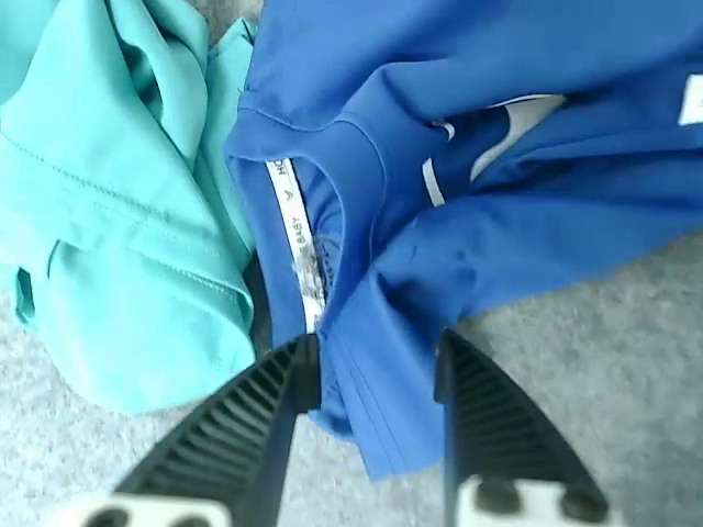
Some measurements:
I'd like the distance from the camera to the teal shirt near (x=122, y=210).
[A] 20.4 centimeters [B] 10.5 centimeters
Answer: A
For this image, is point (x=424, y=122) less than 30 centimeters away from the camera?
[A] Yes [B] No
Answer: A
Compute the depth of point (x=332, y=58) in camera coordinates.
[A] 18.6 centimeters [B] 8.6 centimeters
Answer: A
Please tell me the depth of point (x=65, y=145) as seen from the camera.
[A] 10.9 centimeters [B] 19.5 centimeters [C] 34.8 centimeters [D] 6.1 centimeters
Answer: B
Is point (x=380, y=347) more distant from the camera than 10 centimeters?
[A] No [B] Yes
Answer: B
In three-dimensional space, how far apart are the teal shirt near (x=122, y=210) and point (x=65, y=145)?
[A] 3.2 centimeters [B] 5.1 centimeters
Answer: A
